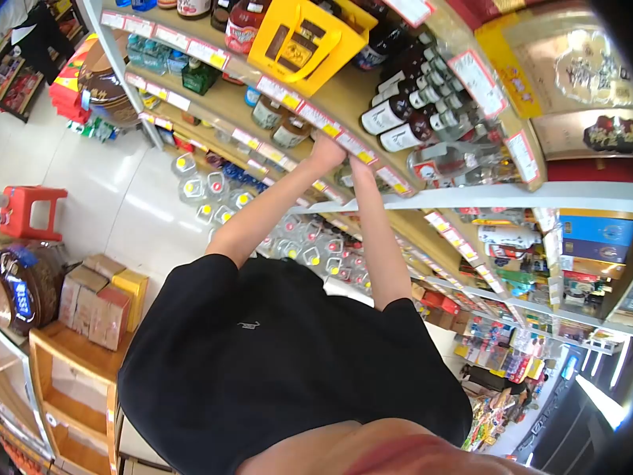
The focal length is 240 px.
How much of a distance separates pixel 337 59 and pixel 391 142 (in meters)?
0.197

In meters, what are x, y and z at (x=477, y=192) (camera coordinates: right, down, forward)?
(0.309, -0.083, 0.383)

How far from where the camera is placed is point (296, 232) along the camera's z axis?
55.88 inches

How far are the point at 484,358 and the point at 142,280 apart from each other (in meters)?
3.593

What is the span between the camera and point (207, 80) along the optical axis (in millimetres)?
500

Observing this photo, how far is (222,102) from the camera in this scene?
0.576 meters

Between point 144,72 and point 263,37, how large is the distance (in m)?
0.491

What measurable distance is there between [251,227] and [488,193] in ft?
1.454

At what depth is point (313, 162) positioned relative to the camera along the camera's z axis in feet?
1.613

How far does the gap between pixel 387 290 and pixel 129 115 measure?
45.85 inches

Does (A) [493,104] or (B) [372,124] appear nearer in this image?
(A) [493,104]

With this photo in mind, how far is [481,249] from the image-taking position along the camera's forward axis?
2.250ft

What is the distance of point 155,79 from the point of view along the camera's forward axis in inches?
18.82

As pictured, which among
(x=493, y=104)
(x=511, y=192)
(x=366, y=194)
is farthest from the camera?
(x=366, y=194)

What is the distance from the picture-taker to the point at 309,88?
35.9cm

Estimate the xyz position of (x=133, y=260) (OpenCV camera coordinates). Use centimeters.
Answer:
(-116.6, 14.7, 122.7)

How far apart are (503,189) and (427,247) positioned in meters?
0.665

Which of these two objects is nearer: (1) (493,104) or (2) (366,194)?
(1) (493,104)

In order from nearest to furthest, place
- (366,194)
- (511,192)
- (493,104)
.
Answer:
(493,104) → (511,192) → (366,194)

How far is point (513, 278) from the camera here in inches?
27.67

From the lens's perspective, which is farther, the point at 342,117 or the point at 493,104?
the point at 342,117

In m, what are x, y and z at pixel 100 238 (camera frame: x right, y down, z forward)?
(-1.389, 0.004, 1.112)

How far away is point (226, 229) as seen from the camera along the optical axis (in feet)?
1.298
